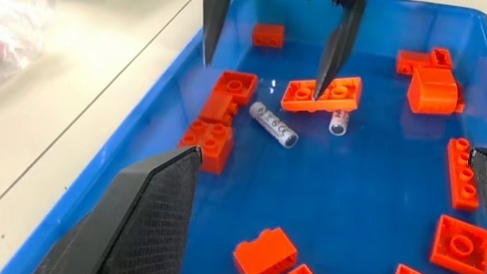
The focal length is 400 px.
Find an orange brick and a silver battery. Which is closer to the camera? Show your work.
Orange brick: at (262, 258), depth ≈ 21.4 cm
Silver battery: at (271, 123), depth ≈ 29.6 cm
Depths: 21.4 < 29.6
Closer: orange brick
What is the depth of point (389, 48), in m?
0.386
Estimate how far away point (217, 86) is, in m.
0.325
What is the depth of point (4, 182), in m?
0.276
